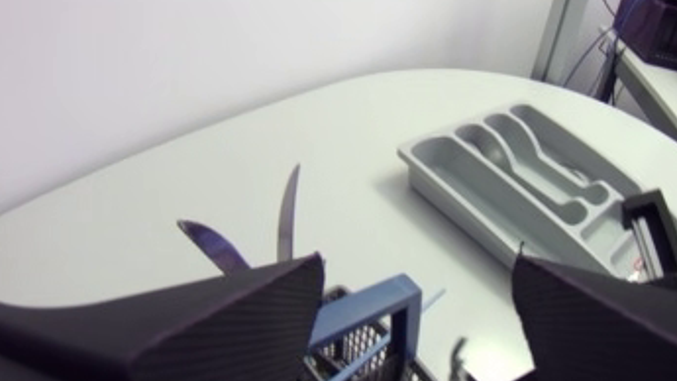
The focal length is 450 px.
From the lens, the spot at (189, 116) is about 69.5 cm away.
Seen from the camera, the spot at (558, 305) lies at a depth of 7.6 cm.
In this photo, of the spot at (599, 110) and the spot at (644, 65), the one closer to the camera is the spot at (599, 110).
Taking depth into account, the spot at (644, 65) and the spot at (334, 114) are 96.1 cm apart.
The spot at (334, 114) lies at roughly 73.6 cm from the camera.
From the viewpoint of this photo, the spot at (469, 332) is 43.5 cm away.
